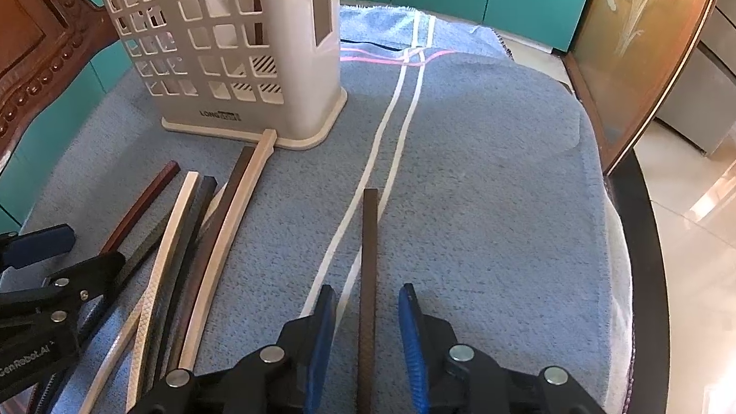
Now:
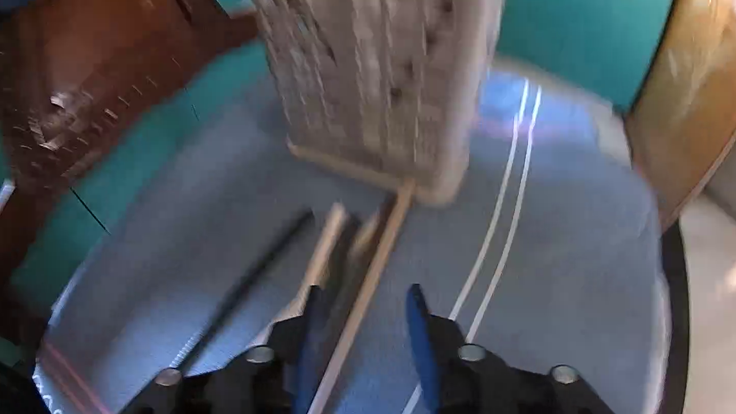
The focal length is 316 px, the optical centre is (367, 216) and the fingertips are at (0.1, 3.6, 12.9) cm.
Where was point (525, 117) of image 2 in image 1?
[418, 46]
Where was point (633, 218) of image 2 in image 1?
[558, 134]
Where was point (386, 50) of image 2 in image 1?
out of view
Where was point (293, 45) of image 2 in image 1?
[132, 17]
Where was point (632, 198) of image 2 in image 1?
[554, 111]
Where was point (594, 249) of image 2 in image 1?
[508, 171]
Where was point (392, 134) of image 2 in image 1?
[235, 80]
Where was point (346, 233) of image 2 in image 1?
[200, 196]
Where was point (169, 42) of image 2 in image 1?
[46, 46]
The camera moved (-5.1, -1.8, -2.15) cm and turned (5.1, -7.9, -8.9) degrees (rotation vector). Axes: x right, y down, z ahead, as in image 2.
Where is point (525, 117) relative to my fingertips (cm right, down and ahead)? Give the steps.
In image 1: (418, 46)
Lens distortion: too large to triangulate
Depth by eye ≈ 24.5 cm
Right of the camera ≈ 14.0 cm
Down from the camera ≈ -8.8 cm
From the fingertips = (right, down, depth) − fingertips = (14.0, -8.8, 24.5) − (0.1, 3.6, 12.9) = (13.9, -12.4, 11.6) cm
If I closed now, would that point be between the fingertips? no
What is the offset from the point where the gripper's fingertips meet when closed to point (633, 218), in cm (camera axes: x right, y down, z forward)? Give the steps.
In image 1: (558, 134)
Lens distortion: too large to triangulate
Depth by eye ≈ 17.0 cm
Right of the camera ≈ 19.5 cm
Down from the camera ≈ 0.1 cm
From the fingertips = (right, down, depth) − fingertips = (19.5, 0.1, 17.0) − (0.1, 3.6, 12.9) = (19.4, -3.5, 4.1) cm
If I closed now, would that point be between the fingertips? no
